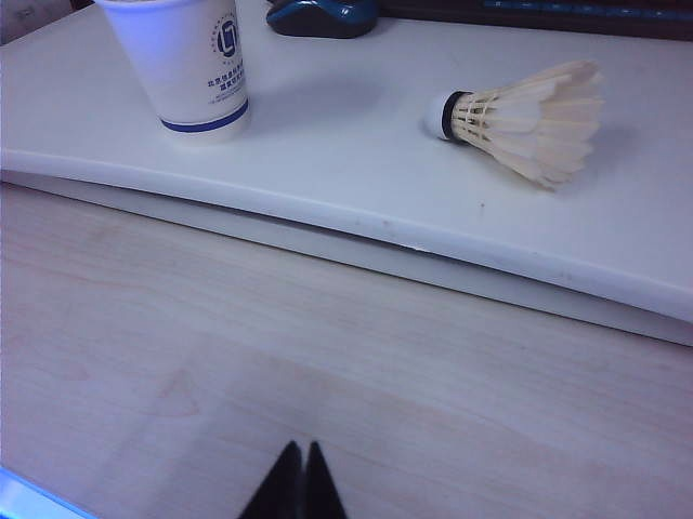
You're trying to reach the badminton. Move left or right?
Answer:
Right
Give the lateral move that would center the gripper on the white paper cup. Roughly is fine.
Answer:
Left 8 cm
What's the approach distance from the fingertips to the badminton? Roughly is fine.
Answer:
17 cm
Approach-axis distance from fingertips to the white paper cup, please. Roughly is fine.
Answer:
21 cm
